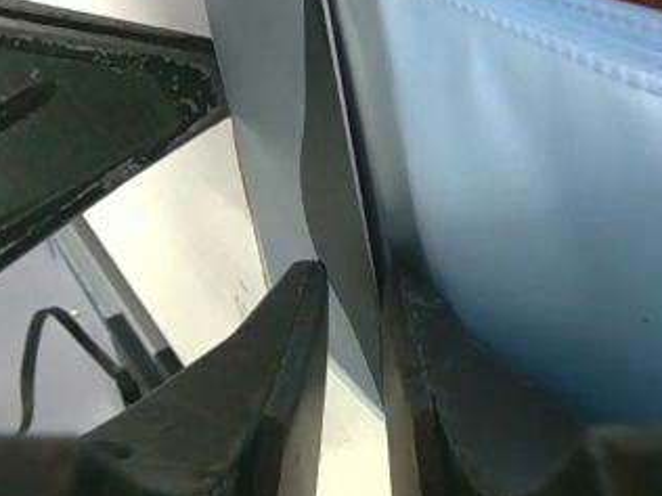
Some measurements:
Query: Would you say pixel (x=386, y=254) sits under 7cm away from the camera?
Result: No
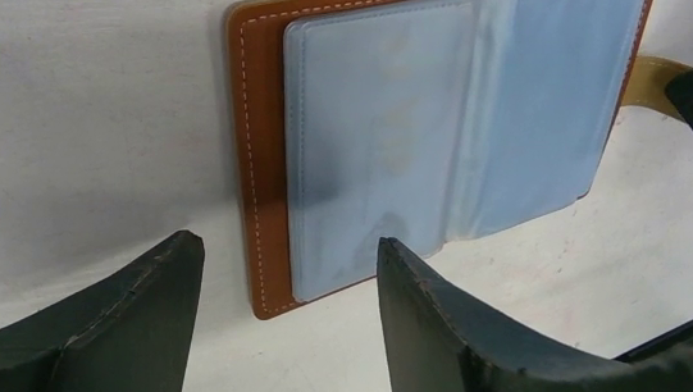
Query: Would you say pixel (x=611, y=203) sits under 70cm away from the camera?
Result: Yes
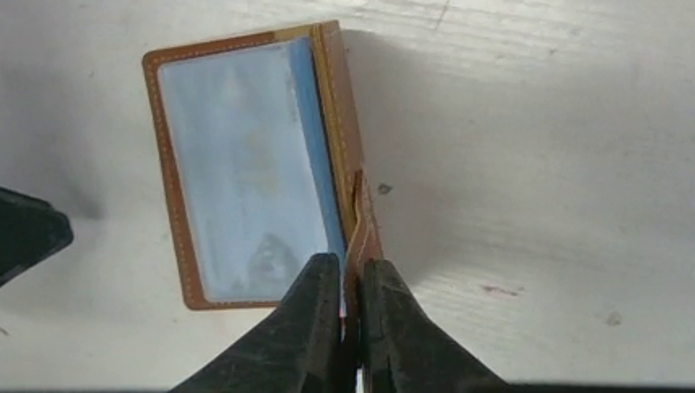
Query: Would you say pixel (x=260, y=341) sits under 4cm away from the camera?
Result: No
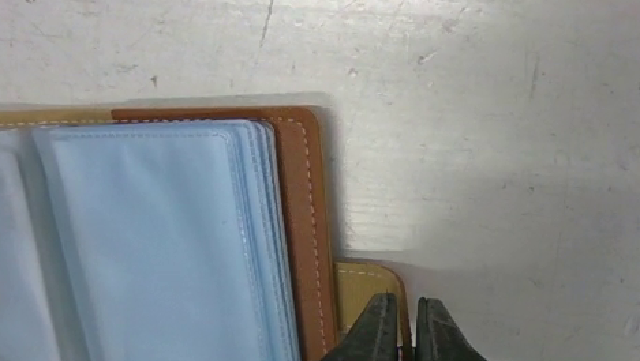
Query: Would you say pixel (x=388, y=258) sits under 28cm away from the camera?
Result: Yes
